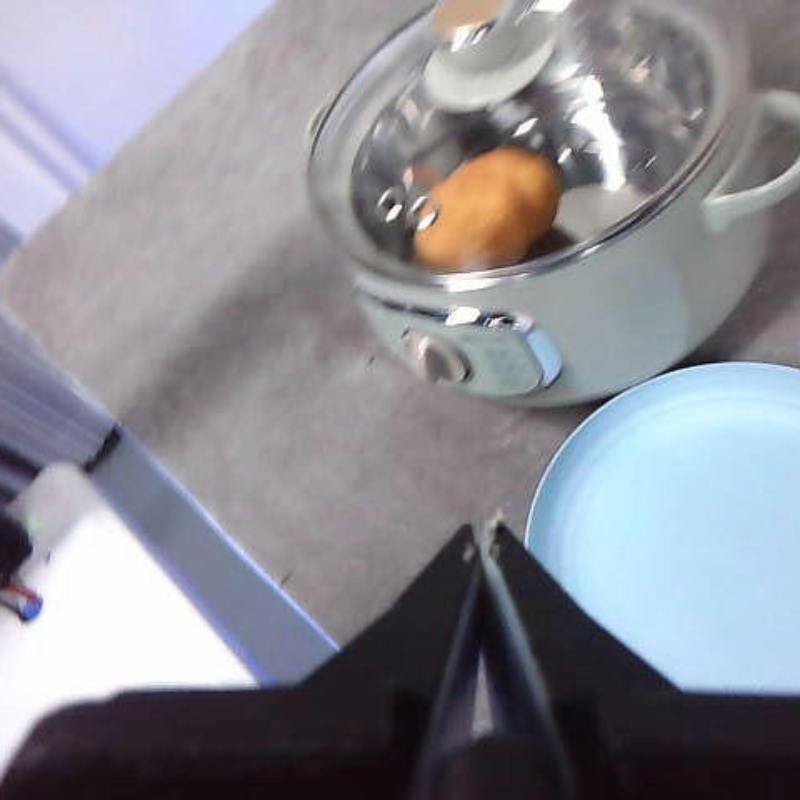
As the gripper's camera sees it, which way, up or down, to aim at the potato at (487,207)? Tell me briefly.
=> Up in the wrist-cam view.
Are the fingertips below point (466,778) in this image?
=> No.
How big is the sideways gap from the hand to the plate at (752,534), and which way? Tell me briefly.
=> 13.5 centimetres to the right or so.
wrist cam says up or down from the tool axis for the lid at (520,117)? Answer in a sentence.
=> It's up.
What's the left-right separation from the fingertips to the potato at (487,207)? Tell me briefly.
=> Roughly 0.3 centimetres to the right.
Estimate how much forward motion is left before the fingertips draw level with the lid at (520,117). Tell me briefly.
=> 39.8 centimetres more.
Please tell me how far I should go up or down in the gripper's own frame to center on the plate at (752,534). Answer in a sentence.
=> Move 12.8 centimetres down.
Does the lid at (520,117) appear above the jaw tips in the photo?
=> Yes.
